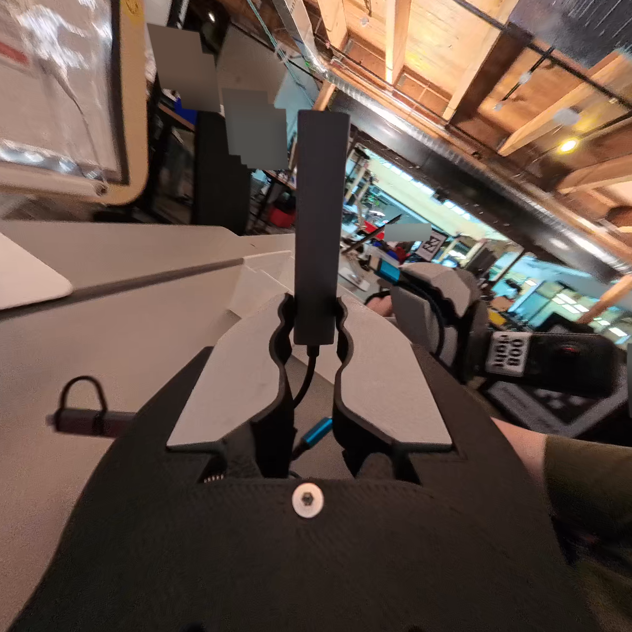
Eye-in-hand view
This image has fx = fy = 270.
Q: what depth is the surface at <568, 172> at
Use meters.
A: 4.733
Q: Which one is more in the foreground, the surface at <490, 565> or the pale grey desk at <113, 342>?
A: surface at <490, 565>
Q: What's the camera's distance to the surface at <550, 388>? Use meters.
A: 0.201
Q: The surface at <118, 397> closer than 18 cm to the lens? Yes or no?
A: no
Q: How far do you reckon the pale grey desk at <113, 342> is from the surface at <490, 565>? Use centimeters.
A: 35.8
